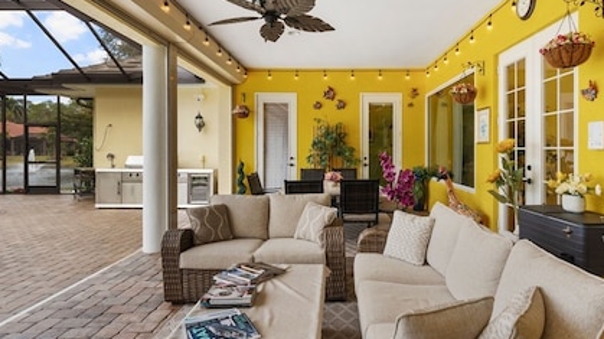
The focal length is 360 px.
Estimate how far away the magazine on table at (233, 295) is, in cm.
214.1
